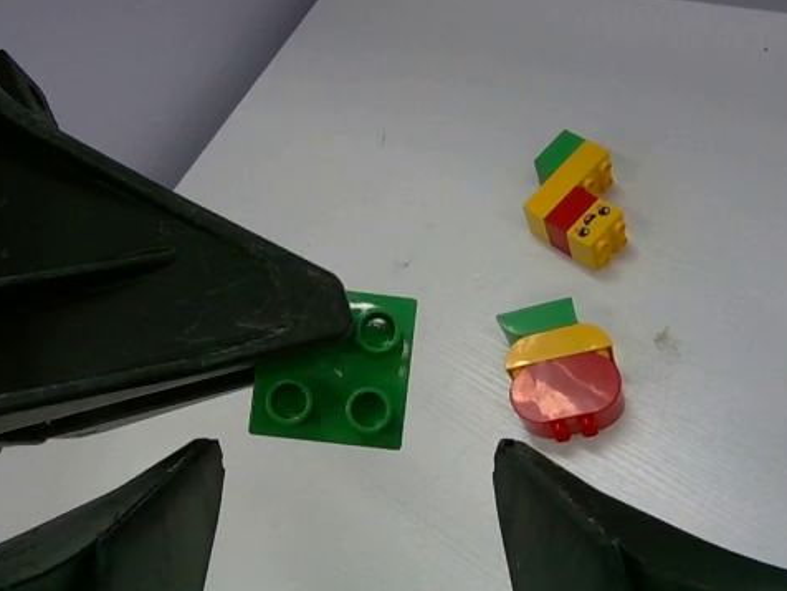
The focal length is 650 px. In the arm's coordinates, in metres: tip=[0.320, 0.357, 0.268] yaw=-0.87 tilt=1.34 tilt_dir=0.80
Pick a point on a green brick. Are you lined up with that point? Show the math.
Green brick: at (339, 391)
Going straight down, the gripper lands at: (354, 454)
Offset right in the picture ≈ 0.005 m, after correcting for the viewing angle (in raw pixels, the point is left of the landing spot)
Offset up in the picture ≈ 0.006 m
Picture right, in the arm's axes = (cos(yaw), sin(yaw)) = (cos(-0.87), sin(-0.87)) = (0.645, -0.764)
Picture up, in the arm's axes = (-sin(yaw), cos(yaw)) = (0.764, 0.645)
Move = offset right × picture right + offset up × picture up = 0.005 × (0.645, -0.764) + 0.006 × (0.764, 0.645) = (0.008, 0.000) m
New position = tip + move = (0.320, 0.357) + (0.008, 0.000) = (0.328, 0.357) m
Distance to move = √(0.008² + 0.000²) = 0.008 m
Lined up (within 0.02 m)? 0.008 < 0.02, so yes
